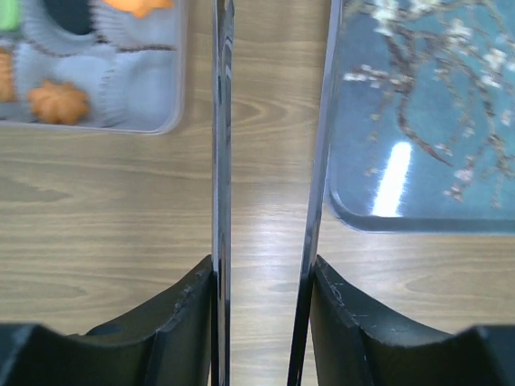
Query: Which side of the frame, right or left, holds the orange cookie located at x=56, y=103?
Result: left
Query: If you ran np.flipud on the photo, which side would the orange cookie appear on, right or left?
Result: left
